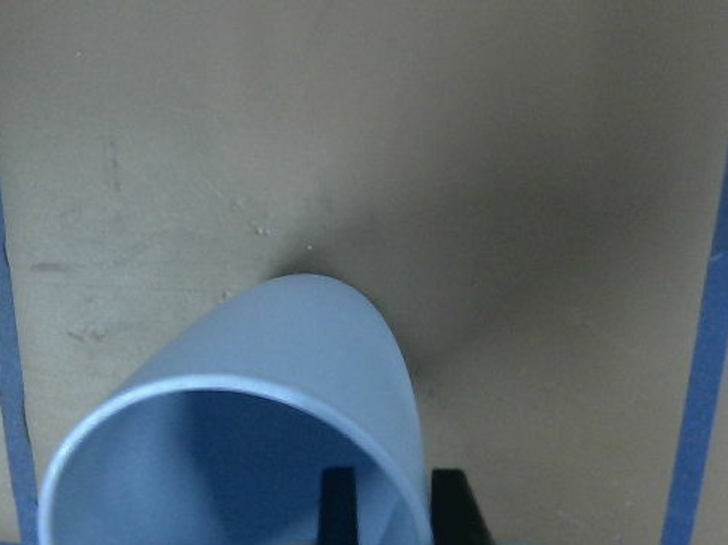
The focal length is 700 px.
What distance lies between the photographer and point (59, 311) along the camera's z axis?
23.7 centimetres

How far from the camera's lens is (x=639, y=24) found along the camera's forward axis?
196 mm

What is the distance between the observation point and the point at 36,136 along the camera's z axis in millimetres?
219

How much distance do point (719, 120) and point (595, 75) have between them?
38mm

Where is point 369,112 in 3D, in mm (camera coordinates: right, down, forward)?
(2, -48, 208)

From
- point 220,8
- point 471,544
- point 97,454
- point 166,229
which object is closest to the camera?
point 471,544

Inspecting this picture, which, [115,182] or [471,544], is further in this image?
[115,182]

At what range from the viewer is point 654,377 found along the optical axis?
0.226 metres

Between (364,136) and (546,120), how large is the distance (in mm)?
54

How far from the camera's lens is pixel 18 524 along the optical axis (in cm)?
26.5

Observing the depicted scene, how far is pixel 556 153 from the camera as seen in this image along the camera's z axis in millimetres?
208

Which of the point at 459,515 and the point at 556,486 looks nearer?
the point at 459,515

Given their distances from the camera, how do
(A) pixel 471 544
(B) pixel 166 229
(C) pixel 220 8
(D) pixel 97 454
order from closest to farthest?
1. (A) pixel 471 544
2. (D) pixel 97 454
3. (C) pixel 220 8
4. (B) pixel 166 229

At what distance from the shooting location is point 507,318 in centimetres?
22.4

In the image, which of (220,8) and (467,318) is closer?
(220,8)

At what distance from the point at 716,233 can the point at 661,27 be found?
6.3cm

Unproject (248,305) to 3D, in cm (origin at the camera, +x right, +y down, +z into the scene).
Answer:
(-2.9, 0.8, 17.5)

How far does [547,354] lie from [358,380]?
0.105 m

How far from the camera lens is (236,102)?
211 mm

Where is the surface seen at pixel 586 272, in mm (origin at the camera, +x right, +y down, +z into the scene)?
(69, 0, 217)

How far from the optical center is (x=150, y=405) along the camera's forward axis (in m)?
0.172

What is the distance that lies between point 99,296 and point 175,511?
8.9cm

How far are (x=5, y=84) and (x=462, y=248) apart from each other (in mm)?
153
